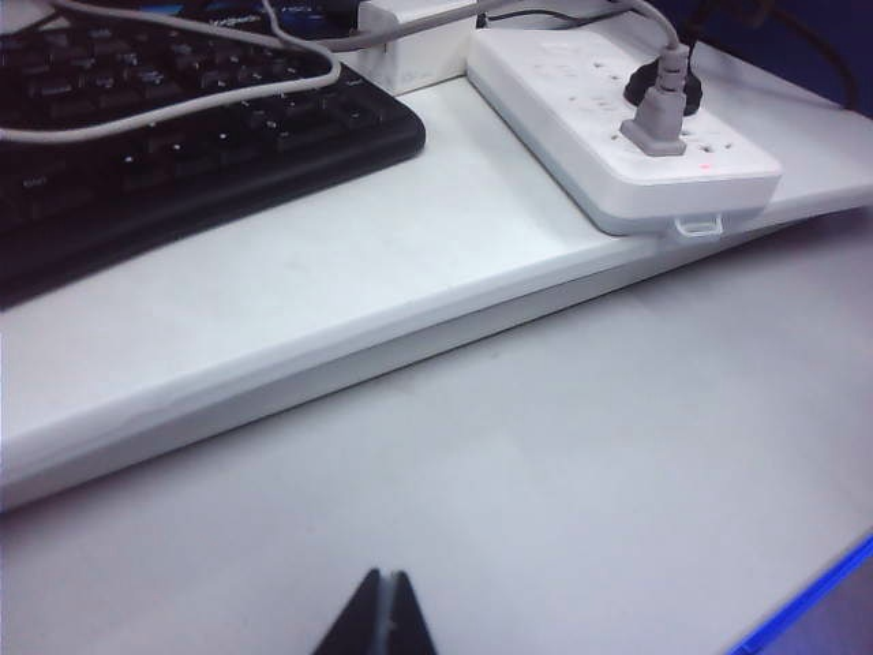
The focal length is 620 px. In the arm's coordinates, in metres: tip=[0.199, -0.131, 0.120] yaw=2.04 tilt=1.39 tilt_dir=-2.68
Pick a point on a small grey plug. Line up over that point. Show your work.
Small grey plug: pixel (658, 126)
Where the gripper would land: below the picture
Offset right in the picture ≈ 0.095 m
Offset up in the picture ≈ 0.210 m
Picture right, in the arm's axes = (cos(yaw), sin(yaw)) = (cos(2.04), sin(2.04)) = (-0.452, 0.892)
Picture up, in the arm's axes = (-sin(yaw), cos(yaw)) = (-0.892, -0.452)
Move = offset right * picture right + offset up * picture up = 0.095 * (-0.452, 0.892) + 0.210 * (-0.892, -0.452) = (-0.230, -0.010) m
Target = tip + move = (0.199, -0.131) + (-0.230, -0.010) = (-0.031, -0.141) m
Distance to move = sqrt((-0.230)^2 + (-0.010)^2) = 0.230 m
Lined up before the move (within 0.02 m)? 0.230 >= 0.02, so no
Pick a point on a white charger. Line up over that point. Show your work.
White charger: pixel (408, 41)
Where the gripper would land: below the picture
Offset right in the picture ≈ -0.017 m
Offset up in the picture ≈ 0.318 m
Picture right, in the arm's axes = (cos(yaw), sin(yaw)) = (cos(2.04), sin(2.04)) = (-0.452, 0.892)
Picture up, in the arm's axes = (-sin(yaw), cos(yaw)) = (-0.892, -0.452)
Move = offset right * picture right + offset up * picture up = -0.017 * (-0.452, 0.892) + 0.318 * (-0.892, -0.452) = (-0.276, -0.159) m
Target = tip + move = (0.199, -0.131) + (-0.276, -0.159) = (-0.077, -0.290) m
Distance to move = sqrt((-0.276)^2 + (-0.159)^2) = 0.319 m
Lined up before the move (within 0.02 m)? 0.319 >= 0.02, so no
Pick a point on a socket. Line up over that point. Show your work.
Socket: pixel (614, 130)
Where the gripper would land: below the picture
Offset right in the picture ≈ 0.081 m
Offset up in the picture ≈ 0.224 m
Picture right, in the arm's axes = (cos(yaw), sin(yaw)) = (cos(2.04), sin(2.04)) = (-0.452, 0.892)
Picture up, in the arm's axes = (-sin(yaw), cos(yaw)) = (-0.892, -0.452)
Move = offset right * picture right + offset up * picture up = 0.081 * (-0.452, 0.892) + 0.224 * (-0.892, -0.452) = (-0.236, -0.029) m
Target = tip + move = (0.199, -0.131) + (-0.236, -0.029) = (-0.037, -0.160) m
Distance to move = sqrt((-0.236)^2 + (-0.029)^2) = 0.238 m
Lined up before the move (within 0.02 m)? 0.238 >= 0.02, so no
